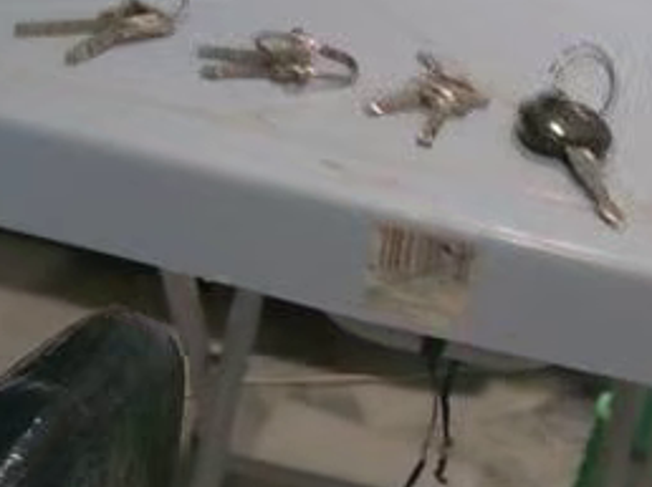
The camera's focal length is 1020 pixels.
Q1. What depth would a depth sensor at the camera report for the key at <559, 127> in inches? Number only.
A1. 14.2

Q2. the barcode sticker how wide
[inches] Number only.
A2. 1.2

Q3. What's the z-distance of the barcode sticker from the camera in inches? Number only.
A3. 12.4

